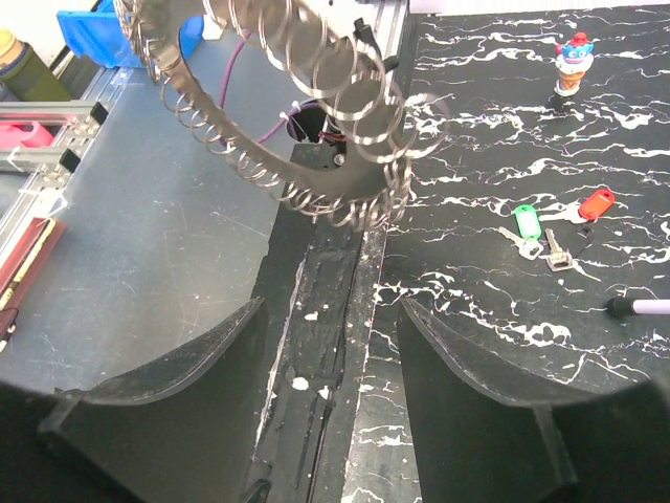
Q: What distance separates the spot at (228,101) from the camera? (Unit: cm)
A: About 68.7 centimeters.
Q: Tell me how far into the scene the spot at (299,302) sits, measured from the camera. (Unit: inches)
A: About 19.2 inches.
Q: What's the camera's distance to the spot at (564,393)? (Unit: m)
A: About 0.072 meters.
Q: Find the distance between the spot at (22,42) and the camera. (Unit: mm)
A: About 1802 millimeters.
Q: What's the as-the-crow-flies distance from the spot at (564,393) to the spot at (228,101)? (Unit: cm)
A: About 71.3 centimeters.
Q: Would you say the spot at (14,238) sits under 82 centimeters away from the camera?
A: Yep.
